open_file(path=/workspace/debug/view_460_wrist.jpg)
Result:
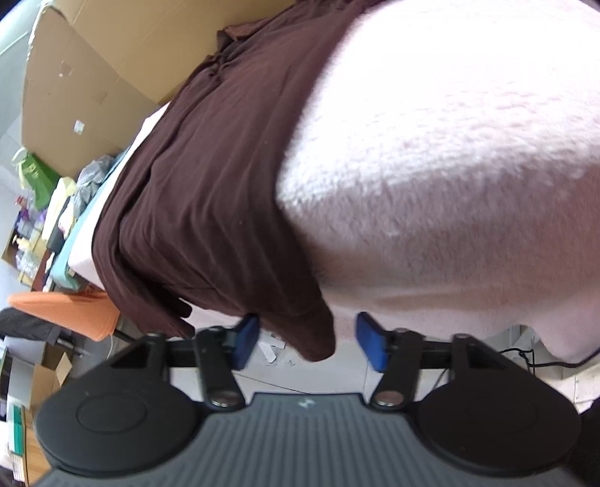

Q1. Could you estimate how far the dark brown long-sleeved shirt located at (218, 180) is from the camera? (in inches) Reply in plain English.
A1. That's 4.9 in.

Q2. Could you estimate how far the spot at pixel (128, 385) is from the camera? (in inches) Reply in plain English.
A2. Approximately 2.2 in.

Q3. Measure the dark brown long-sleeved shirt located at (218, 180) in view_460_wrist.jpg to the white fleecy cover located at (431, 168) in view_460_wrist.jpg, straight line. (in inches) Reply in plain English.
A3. Approximately 3.6 in.

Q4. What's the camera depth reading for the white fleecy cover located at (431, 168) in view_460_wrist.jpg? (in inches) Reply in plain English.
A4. Roughly 3.0 in from the viewpoint.

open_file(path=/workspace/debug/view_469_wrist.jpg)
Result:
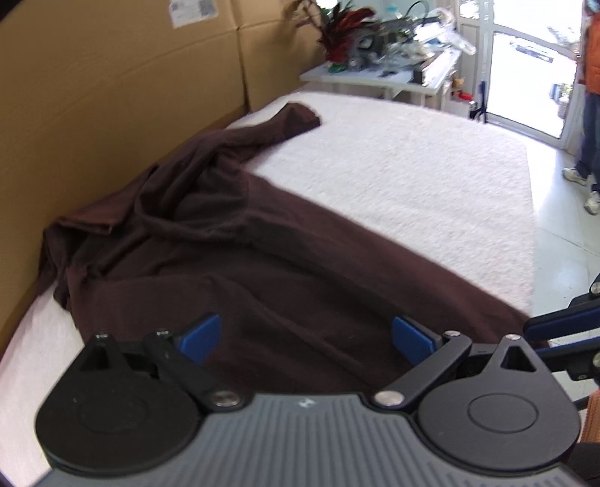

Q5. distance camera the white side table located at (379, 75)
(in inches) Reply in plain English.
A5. I'd say 18.8 in.

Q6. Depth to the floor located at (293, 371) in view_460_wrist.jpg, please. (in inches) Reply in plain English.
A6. Close to 35.0 in.

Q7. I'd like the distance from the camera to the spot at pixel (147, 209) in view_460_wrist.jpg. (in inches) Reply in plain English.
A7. Somewhere near 6.6 in.

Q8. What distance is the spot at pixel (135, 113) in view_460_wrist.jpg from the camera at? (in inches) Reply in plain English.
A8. Looks like 27.4 in.

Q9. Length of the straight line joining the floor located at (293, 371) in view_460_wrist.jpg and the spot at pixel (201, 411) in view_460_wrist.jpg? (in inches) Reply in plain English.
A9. approx 36.1 in

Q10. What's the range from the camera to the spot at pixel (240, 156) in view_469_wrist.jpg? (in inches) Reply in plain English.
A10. 11.9 in, roughly.

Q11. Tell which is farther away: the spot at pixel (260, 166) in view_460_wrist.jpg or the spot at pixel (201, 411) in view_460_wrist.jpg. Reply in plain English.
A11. The spot at pixel (260, 166) in view_460_wrist.jpg is farther.

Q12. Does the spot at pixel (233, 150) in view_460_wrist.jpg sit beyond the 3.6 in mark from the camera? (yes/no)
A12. Yes.

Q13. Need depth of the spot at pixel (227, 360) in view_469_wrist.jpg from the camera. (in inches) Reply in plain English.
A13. Looks like 5.8 in.

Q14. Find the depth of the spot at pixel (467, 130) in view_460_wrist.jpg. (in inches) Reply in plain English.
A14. The spot at pixel (467, 130) in view_460_wrist.jpg sits about 2.8 in away.

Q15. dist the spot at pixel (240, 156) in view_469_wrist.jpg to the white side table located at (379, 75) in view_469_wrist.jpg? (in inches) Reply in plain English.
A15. It's about 14.9 in.

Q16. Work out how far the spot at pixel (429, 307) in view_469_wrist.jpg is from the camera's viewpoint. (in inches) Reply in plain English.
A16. It's about 6.0 in away.

